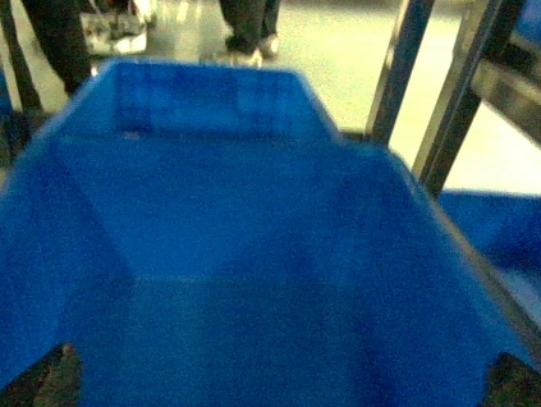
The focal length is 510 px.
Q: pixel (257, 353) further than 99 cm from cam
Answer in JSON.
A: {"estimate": false}
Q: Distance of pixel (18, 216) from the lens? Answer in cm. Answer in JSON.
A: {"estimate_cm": 37.1}
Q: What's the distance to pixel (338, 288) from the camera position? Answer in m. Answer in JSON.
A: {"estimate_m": 0.559}
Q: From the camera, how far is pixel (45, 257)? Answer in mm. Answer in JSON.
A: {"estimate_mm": 420}
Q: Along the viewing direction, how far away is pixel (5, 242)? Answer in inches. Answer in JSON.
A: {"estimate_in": 13.6}
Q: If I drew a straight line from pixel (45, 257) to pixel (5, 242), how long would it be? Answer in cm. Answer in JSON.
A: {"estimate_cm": 7.6}
